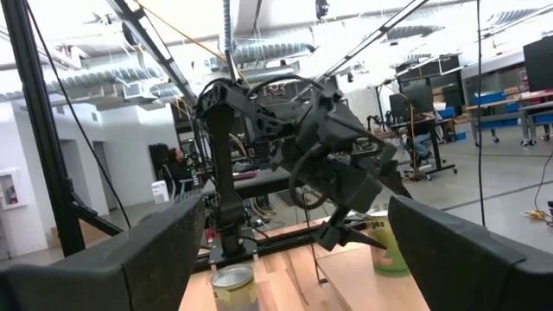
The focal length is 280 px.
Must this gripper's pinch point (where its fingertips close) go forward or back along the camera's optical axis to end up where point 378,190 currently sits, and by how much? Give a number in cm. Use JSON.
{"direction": "forward", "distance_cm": 24.7}

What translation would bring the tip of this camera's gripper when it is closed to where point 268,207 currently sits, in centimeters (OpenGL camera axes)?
(-10.0, -72.3, -398.3)

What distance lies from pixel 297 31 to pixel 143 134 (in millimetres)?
3242

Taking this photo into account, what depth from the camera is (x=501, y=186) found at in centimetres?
324.6

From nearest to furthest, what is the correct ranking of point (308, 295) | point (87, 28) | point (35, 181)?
point (308, 295)
point (87, 28)
point (35, 181)

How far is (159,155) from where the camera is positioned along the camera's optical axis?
505.6 centimetres

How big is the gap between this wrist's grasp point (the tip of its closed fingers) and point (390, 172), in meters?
0.340

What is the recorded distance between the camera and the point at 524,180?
10.795ft

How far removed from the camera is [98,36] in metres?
3.417

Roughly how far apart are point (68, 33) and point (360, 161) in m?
4.012

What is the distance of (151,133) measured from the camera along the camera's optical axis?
5.112 metres

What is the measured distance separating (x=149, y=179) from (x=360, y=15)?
14.816 ft

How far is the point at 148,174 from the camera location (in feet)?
16.654

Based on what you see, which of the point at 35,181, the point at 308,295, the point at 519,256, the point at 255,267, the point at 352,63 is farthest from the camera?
the point at 352,63

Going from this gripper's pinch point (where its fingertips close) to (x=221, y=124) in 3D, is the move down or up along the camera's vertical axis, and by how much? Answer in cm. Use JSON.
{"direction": "up", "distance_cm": 9.2}

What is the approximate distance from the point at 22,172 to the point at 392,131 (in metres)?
5.610

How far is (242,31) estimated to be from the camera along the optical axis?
4.118 meters

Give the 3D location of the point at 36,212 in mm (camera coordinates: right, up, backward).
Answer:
(-3469, -804, -4037)

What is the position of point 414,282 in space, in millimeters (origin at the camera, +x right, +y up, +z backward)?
(204, -184, -404)

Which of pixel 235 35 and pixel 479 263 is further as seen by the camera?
pixel 235 35

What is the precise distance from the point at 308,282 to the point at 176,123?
504.7 cm

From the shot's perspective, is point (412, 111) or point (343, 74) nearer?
point (412, 111)

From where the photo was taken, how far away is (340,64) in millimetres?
4786

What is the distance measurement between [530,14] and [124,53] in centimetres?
611.7

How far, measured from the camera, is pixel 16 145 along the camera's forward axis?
13.136 ft

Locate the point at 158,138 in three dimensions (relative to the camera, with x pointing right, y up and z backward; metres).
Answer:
(-2.127, 0.337, -5.124)
